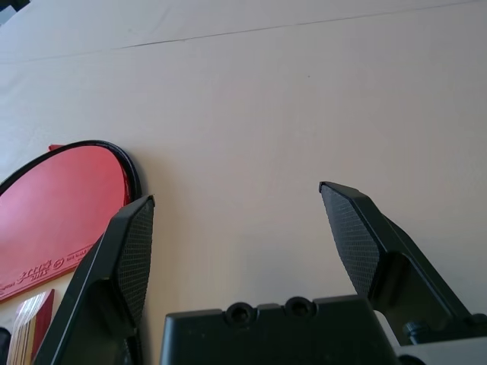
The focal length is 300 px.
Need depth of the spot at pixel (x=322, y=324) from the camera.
0.061 m
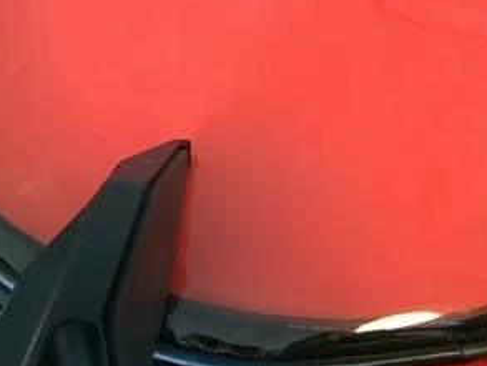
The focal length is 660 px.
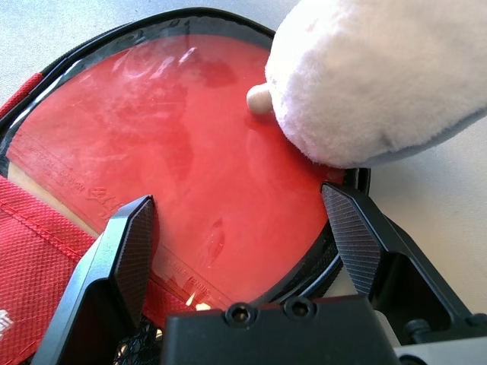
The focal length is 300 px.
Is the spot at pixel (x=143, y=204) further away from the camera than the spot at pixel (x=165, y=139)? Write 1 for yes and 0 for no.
0
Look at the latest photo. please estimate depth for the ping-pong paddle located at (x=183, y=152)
0.138 m
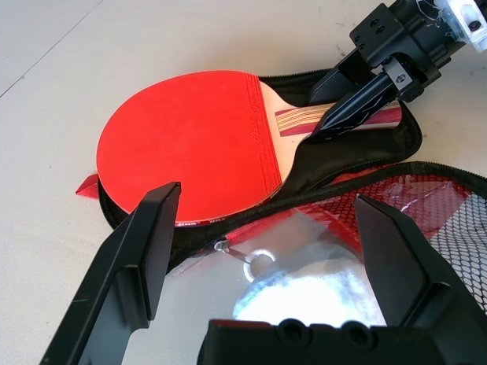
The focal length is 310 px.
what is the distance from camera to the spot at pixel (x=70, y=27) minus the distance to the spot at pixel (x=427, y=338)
0.368 m
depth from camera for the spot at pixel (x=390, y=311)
0.094 m
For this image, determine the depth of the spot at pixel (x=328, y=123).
0.258 m
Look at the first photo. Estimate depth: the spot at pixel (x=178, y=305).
0.186 m
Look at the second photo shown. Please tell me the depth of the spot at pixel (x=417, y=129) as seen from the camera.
0.126 m
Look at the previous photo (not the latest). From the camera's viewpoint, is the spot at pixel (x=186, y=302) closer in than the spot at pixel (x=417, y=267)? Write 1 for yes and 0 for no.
0
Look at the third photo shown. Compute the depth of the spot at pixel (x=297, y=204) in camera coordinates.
0.133 m
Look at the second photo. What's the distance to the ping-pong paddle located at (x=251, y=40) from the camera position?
0.135 m
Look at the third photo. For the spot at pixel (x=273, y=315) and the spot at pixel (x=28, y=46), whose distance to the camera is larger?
The spot at pixel (x=28, y=46)
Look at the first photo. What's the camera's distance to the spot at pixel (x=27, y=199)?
0.258 m
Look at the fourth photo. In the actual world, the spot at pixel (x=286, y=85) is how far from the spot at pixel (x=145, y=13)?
0.235 m
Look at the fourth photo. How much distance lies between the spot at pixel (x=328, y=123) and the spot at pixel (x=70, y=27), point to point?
0.392 m
